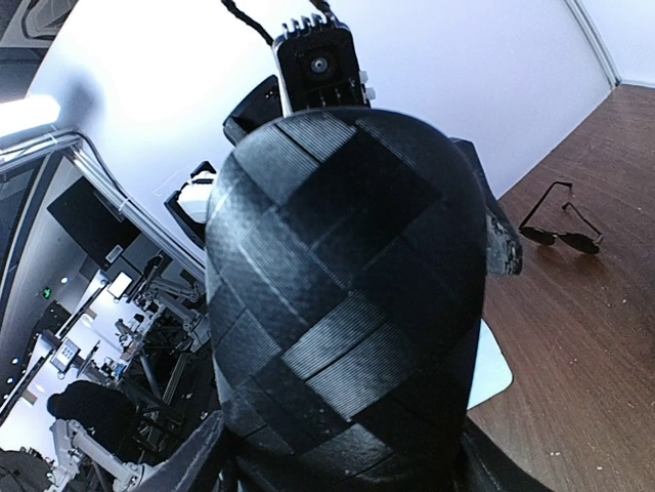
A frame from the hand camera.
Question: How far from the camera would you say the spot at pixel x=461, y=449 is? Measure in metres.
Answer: 0.071

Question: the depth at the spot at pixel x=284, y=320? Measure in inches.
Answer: 2.6

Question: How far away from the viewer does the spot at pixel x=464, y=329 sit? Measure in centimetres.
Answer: 6.1

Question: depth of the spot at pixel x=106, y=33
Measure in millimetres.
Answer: 501

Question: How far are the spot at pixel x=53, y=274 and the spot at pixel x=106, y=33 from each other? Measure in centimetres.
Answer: 496.9

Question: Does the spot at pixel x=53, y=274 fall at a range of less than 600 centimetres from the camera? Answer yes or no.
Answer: Yes.

